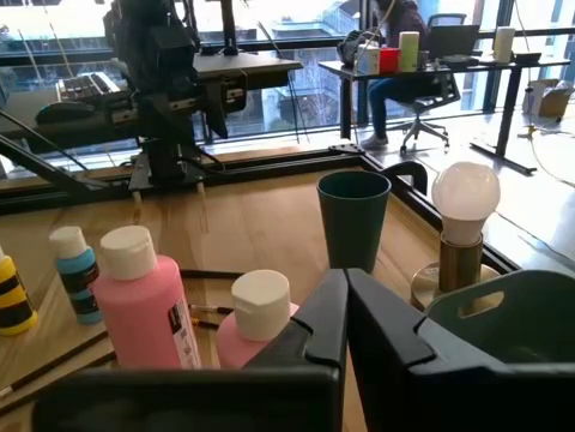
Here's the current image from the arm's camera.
For the point at (128, 337) versus the point at (533, 133), closer to the camera is the point at (128, 337).
The point at (236, 304) lies at roughly 17.6cm from the camera.
Between the point at (387, 130) and the point at (236, 304), the distance is 348.7cm.
The Euclidean distance from the point at (339, 36) to the point at (62, 265) measures 365.8cm.
The segment joining the point at (128, 337) and the point at (561, 373) has a length of 24.1cm.
